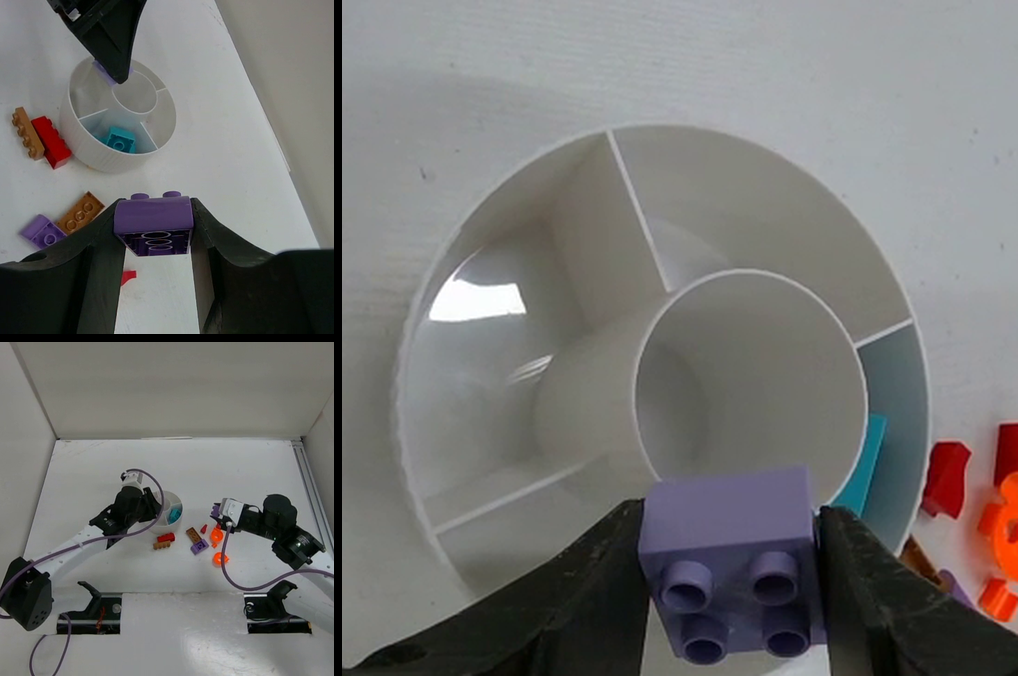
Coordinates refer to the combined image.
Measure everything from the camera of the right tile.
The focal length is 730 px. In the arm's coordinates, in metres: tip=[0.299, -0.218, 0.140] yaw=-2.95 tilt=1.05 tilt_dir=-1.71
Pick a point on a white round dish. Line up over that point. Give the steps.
White round dish: at (444, 339)
Going straight down, the gripper lands at: (733, 518)
Error right in the image ≈ -0.045 m
Error up in the image ≈ 0.055 m
Image right, in the arm's axes = (cos(yaw), sin(yaw)) = (cos(-2.95), sin(-2.95)) = (-0.982, -0.190)
Image up, in the arm's axes = (-sin(yaw), cos(yaw)) = (0.190, -0.982)
Move = error right × image right + error up × image up = -0.045 × (-0.982, -0.190) + 0.055 × (0.190, -0.982) = (0.055, -0.045) m
New position = tip + move = (0.299, -0.218) + (0.055, -0.045) = (0.354, -0.263) m
Distance to move = √(0.055² + (-0.045)²) = 0.071 m
Lined up to begin with (within 0.02 m)? 0.071 ≥ 0.02, so no
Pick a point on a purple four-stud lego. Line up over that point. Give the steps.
Purple four-stud lego: at (729, 578)
Going straight down, the gripper lands at: (733, 518)
Error right in the image ≈ -0.007 m
Error up in the image ≈ -0.011 m
Image right, in the arm's axes = (cos(yaw), sin(yaw)) = (cos(-2.95), sin(-2.95)) = (-0.982, -0.190)
Image up, in the arm's axes = (-sin(yaw), cos(yaw)) = (0.190, -0.982)
Move = error right × image right + error up × image up = -0.007 × (-0.982, -0.190) + (-0.011) × (0.190, -0.982) = (0.005, 0.012) m
New position = tip + move = (0.299, -0.218) + (0.005, 0.012) = (0.304, -0.206) m
Distance to move = √(0.005² + 0.012²) = 0.013 m
Lined up to begin with (within 0.02 m)? 0.013 < 0.02, so yes
